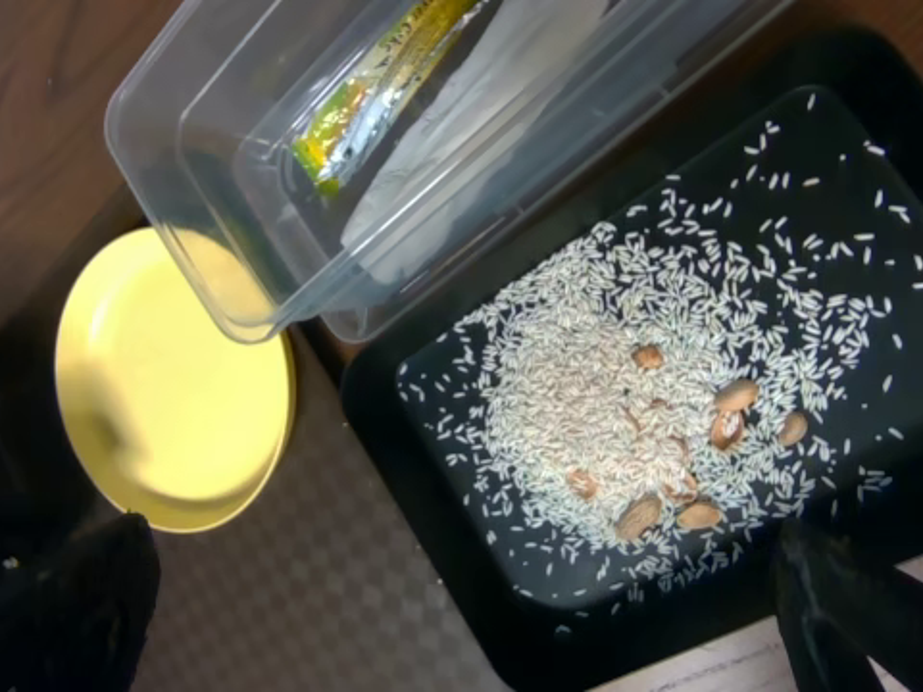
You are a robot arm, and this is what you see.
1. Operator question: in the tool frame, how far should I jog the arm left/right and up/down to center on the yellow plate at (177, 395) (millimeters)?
Move the gripper 179 millimeters left and 123 millimeters down.
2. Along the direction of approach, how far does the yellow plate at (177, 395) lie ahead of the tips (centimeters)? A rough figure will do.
27 centimeters in the pointing direction.
